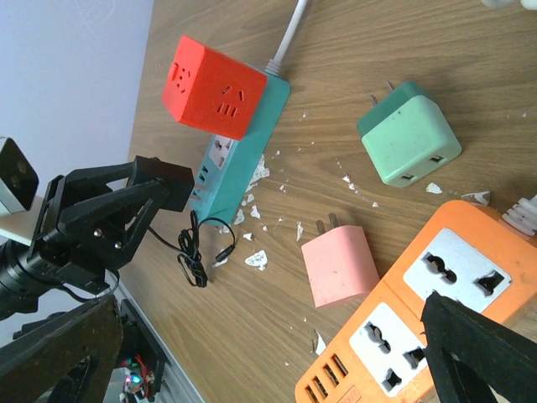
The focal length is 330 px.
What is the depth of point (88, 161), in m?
0.688
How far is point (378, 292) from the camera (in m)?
0.171
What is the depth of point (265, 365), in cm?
28.0
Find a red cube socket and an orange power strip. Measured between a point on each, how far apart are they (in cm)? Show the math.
Red cube socket: pixel (211, 94), depth: about 24.9 cm
Orange power strip: pixel (466, 255), depth: about 14.0 cm
Gap in the image plane: about 16.6 cm
Depth gap = 24.9 - 14.0 = 10.9 cm
Distance = sqrt(gap in the image plane^2 + depth gap^2) = sqrt(16.6^2 + 10.9^2) = 19.9 cm
